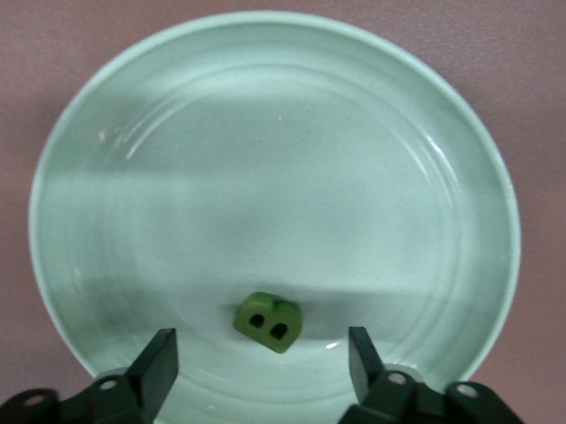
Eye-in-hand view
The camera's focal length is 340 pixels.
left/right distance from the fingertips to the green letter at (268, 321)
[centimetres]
right by 0.3

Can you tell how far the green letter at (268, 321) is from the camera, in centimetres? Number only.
16.2

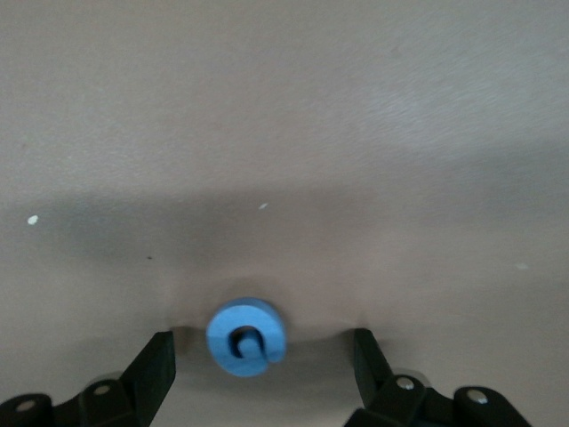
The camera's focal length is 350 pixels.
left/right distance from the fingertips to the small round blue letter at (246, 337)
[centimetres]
left by 0.6

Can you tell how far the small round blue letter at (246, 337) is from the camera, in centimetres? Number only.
14.3

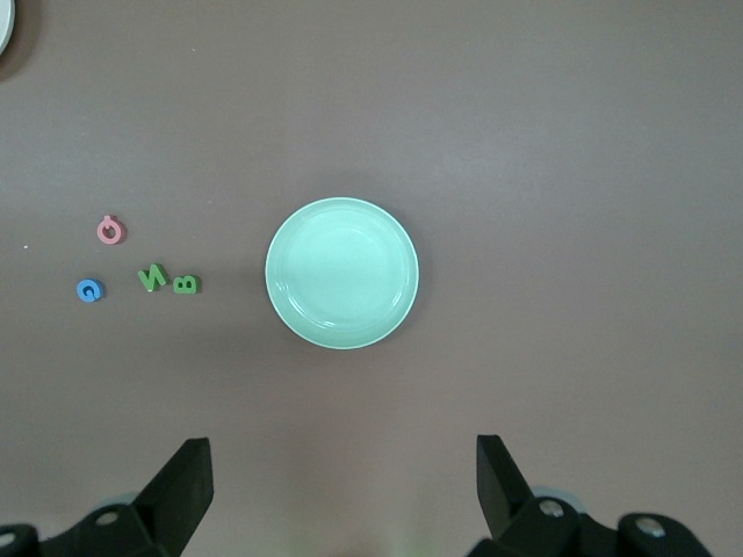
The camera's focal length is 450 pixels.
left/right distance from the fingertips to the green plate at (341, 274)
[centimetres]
left by 2.8

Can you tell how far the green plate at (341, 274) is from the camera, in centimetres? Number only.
60.2

